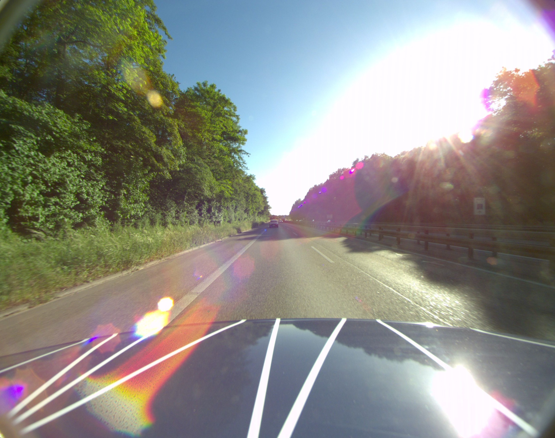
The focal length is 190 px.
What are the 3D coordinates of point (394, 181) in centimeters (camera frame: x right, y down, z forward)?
(2299, -786, 3852)

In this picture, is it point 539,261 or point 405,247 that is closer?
point 539,261

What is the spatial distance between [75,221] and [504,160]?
33259mm

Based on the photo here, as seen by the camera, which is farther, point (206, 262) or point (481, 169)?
point (481, 169)

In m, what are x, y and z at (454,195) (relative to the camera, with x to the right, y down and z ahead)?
(22.75, -3.35, 25.19)

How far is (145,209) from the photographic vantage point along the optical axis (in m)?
13.2

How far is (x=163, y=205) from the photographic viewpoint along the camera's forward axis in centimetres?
1746

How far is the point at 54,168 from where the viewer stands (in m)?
7.49

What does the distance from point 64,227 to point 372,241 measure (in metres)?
15.7

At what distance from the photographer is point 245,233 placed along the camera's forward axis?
25.2 meters

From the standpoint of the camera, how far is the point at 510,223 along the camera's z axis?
1939cm

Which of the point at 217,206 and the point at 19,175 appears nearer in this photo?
the point at 19,175

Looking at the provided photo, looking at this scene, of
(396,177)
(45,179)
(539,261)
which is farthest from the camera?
(396,177)

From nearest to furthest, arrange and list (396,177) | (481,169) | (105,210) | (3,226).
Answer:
(3,226) < (105,210) < (481,169) < (396,177)

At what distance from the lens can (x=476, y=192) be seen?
23346 mm

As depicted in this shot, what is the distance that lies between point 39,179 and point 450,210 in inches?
1474

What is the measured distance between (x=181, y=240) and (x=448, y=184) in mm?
30646

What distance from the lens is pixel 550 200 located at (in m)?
17.0

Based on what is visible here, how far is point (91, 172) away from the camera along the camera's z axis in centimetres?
931

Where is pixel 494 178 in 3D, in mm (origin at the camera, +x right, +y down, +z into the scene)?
(24566, -4856, 22172)

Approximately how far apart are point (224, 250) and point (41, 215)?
7043 mm

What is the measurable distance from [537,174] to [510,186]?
4393 mm

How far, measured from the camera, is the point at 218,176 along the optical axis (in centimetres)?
3212
